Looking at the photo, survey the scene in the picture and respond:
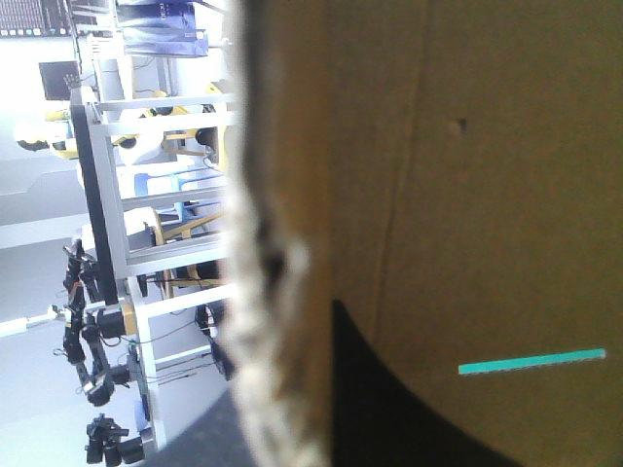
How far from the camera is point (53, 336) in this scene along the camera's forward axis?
11.149ft

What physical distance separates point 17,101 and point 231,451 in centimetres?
515.8

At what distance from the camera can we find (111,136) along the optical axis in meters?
1.688

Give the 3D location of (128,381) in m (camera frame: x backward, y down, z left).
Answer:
(-2.146, 0.763, 0.788)

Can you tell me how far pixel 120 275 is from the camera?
72.36 inches

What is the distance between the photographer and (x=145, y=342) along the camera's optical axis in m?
1.897

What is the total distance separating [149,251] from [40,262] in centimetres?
280.2

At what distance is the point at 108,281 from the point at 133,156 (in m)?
1.851

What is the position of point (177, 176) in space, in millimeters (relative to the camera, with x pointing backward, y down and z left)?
(-3613, -248, 971)

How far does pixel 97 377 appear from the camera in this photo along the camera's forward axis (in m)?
1.947

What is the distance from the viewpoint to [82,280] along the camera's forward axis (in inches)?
82.94

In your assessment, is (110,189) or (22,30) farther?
(22,30)

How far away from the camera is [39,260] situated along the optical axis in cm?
429.9

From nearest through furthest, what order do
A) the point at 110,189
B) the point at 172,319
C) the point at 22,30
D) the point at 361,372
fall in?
the point at 361,372
the point at 110,189
the point at 172,319
the point at 22,30

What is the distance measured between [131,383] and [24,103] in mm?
3300

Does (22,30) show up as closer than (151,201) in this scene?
No

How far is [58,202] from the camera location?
4.772 meters

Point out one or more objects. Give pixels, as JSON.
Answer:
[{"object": "board", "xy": [487, 195]}]
